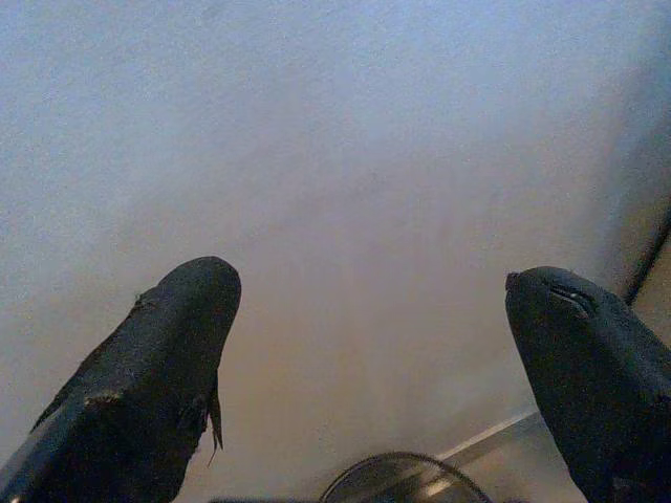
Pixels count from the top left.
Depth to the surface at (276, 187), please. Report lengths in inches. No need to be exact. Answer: 11 in
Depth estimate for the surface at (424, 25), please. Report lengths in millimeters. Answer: 255 mm
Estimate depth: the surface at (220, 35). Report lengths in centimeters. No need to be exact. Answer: 21 cm
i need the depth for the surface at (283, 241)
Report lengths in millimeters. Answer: 312 mm
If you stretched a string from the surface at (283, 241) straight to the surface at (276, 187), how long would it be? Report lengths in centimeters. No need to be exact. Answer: 5 cm
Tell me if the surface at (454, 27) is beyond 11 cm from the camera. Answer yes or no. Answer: Yes
